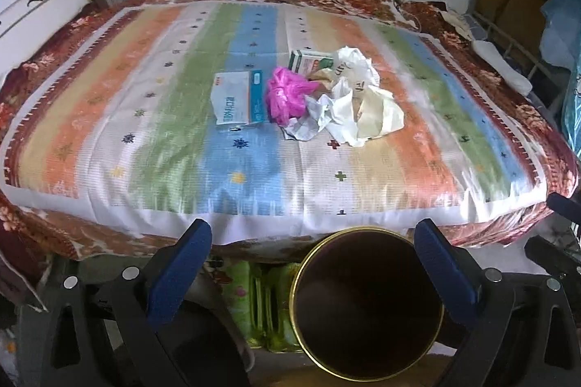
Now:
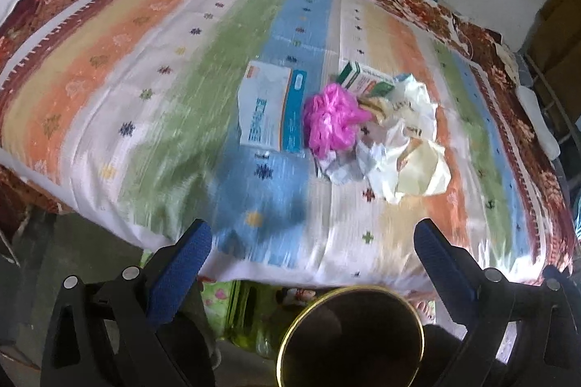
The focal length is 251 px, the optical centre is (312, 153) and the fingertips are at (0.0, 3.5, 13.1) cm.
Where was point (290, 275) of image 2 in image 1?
[282, 224]
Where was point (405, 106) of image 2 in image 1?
[344, 68]
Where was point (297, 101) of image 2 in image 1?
[258, 92]
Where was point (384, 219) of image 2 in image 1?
[353, 160]
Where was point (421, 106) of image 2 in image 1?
[357, 63]
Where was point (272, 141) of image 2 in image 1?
[243, 121]
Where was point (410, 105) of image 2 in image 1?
[347, 66]
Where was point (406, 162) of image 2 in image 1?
[361, 113]
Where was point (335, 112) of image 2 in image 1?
[286, 86]
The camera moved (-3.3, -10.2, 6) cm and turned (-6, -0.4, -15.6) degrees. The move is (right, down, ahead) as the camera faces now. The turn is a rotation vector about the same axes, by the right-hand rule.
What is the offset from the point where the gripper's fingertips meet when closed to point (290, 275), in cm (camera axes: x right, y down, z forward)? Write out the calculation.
Match in image 1: (282, 224)
Lens distortion: too large to triangulate
Depth by eye ≈ 28.1 cm
Right of the camera ≈ -2.7 cm
Down from the camera ≈ 14.9 cm
From the fingertips = (right, down, depth) − fingertips = (-2.7, 14.9, 28.1) − (0.0, 3.5, 13.1) = (-2.7, 11.4, 15.0) cm
Between the fingers? no
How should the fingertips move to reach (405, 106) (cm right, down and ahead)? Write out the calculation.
Match in image 1: (344, 68)
Lens distortion: small
Corrected for the turn = (344, 68) rotated by (6, 0.4, 15.6) degrees = (373, 50)
Disparity in y = 50 − 106 = -56 px
Pixels from centre = 50 − 153 = -103 px
Depth = (focal length × move down − pixels from centre × move ahead) / disparity = (251 × (-10.2) − (-103) × 6) / (-56) = (-2560.2 − (-618)) / (-56) = -1942.2 / (-56) = 34.7 cm
Right of the camera ≈ 13.6 cm
Down from the camera ≈ -7.0 cm
From the fingertips = (right, down, depth) − fingertips = (13.6, -7.0, 34.7) − (0.0, 3.5, 13.1) = (13.6, -10.5, 21.6) cm
Between the fingers? no
